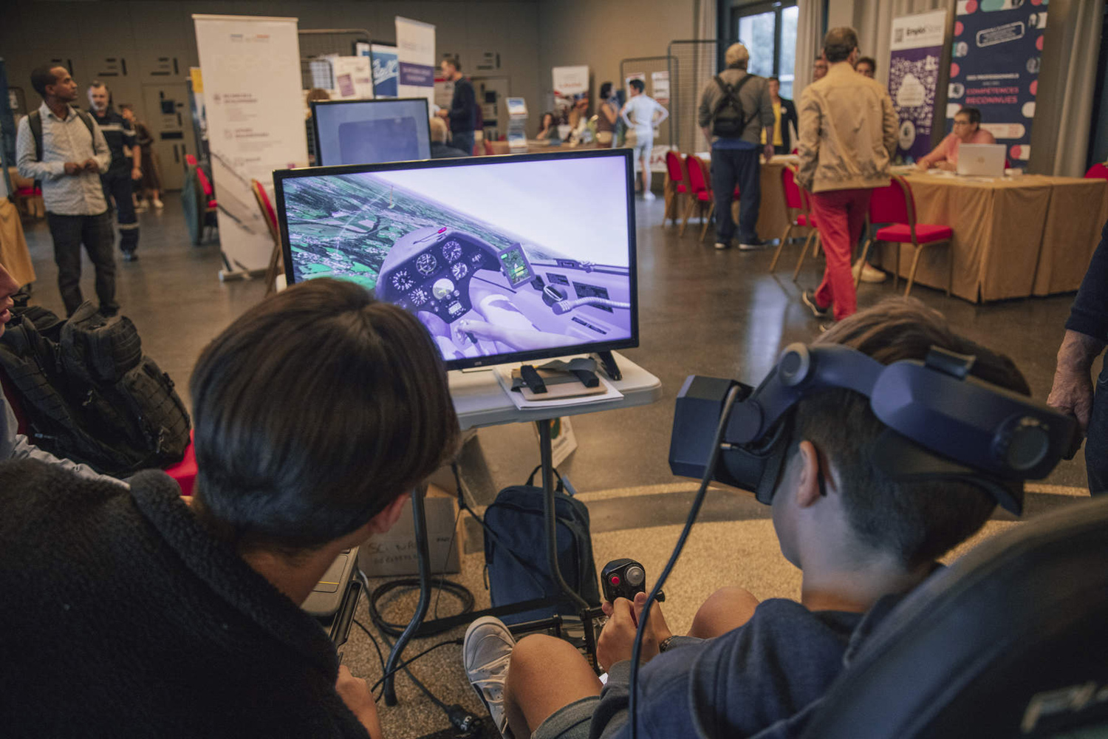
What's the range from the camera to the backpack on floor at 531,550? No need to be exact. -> 3.3m.
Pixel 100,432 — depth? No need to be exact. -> Roughly 3.4m from the viewpoint.
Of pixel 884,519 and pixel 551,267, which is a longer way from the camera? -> Probably pixel 551,267.
